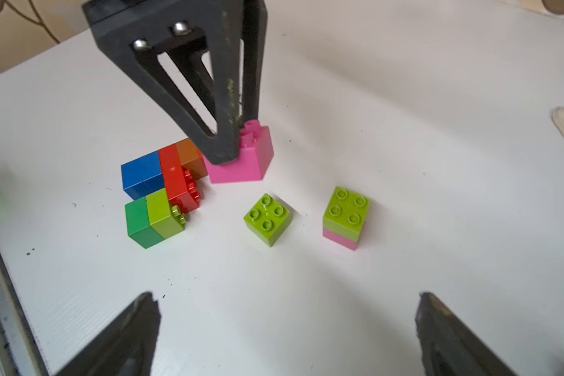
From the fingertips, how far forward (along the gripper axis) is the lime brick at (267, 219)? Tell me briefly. 144 millimeters more.
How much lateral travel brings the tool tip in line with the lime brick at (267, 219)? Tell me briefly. 17 millimeters left to line up with the lime brick at (267, 219).
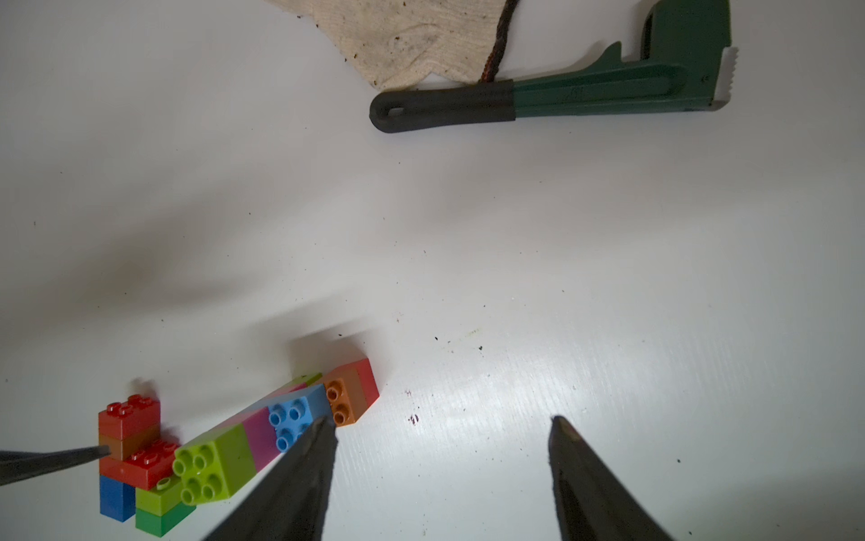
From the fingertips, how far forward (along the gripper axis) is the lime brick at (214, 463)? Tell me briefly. 51 millimeters more.
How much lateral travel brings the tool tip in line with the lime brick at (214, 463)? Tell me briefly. 137 millimeters left to line up with the lime brick at (214, 463).
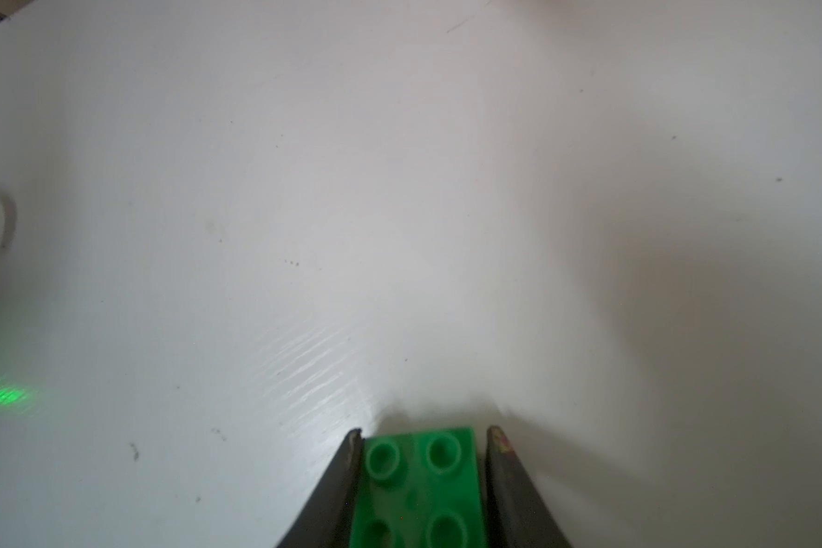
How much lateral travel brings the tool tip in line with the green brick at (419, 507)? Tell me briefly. 2 millimeters left to line up with the green brick at (419, 507).
